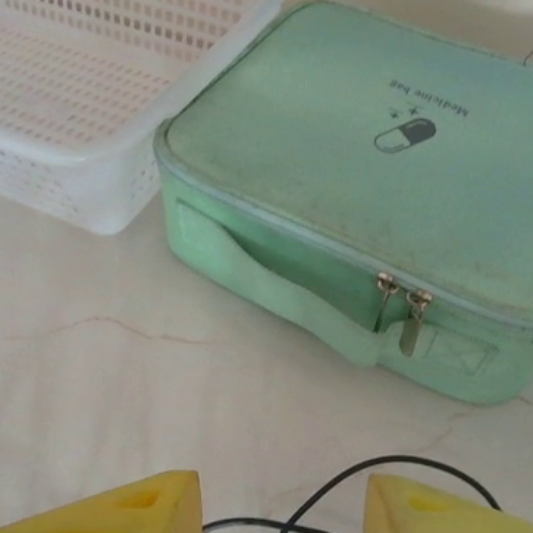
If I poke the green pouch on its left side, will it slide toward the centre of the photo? no
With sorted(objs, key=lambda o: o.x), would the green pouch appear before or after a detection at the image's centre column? after
